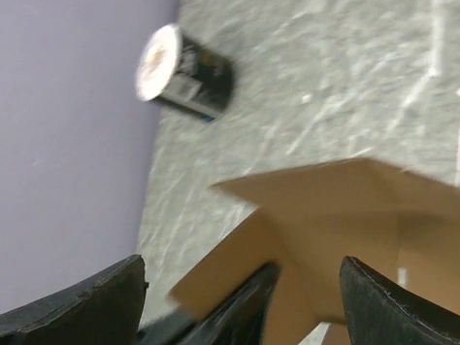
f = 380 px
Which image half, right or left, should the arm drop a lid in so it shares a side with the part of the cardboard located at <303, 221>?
Right.
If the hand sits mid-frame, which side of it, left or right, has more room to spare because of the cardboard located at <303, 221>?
Left.
